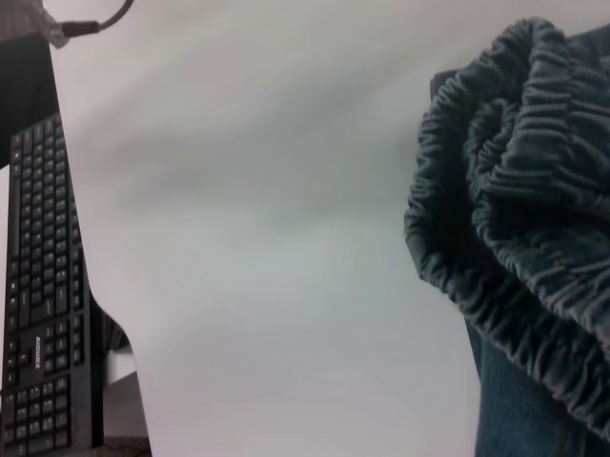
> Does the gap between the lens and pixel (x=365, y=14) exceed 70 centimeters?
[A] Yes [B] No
B
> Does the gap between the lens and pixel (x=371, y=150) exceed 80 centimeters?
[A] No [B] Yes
A
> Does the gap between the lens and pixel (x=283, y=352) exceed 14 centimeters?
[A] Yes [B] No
A
